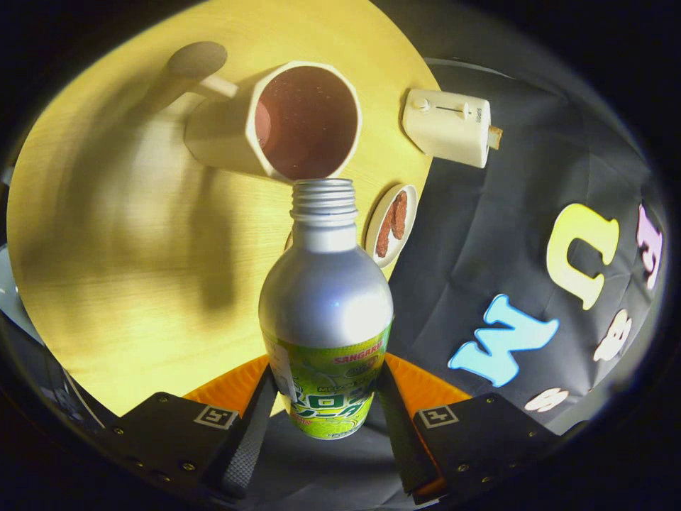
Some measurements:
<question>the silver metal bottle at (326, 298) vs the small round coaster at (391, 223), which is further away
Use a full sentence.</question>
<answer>Of the silver metal bottle at (326, 298) and the small round coaster at (391, 223), the one sitting further away is the small round coaster.</answer>
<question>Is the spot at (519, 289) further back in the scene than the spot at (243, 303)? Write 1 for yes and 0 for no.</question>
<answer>1</answer>
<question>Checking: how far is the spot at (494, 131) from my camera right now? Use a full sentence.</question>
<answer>Along the camera's viewing axis, the spot at (494, 131) is 31.4cm out.</answer>
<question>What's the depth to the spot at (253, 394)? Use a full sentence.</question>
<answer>From the lens, the spot at (253, 394) is about 8.7cm away.</answer>
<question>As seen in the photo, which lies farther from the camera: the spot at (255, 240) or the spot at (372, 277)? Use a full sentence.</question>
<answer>Of the spot at (255, 240) and the spot at (372, 277), the camera is farther from the spot at (255, 240).</answer>
